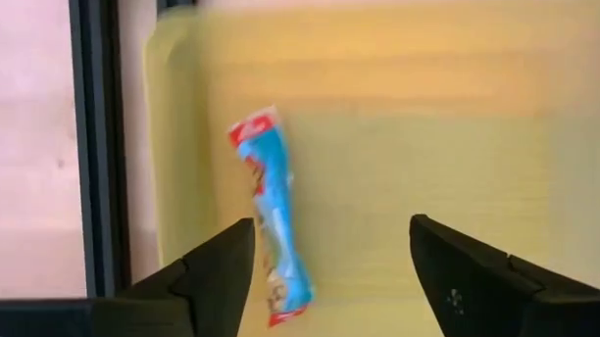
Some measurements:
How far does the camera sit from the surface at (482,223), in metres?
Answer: The camera is 0.227 metres from the surface at (482,223).
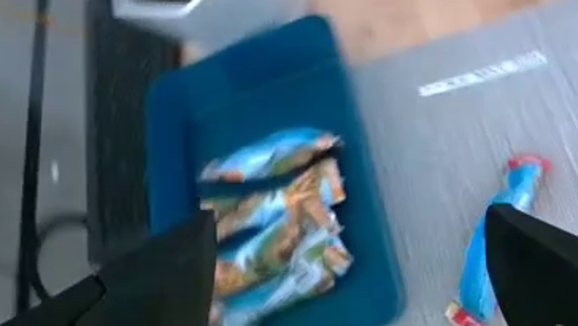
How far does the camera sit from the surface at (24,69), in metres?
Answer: The camera is 2.003 metres from the surface at (24,69).
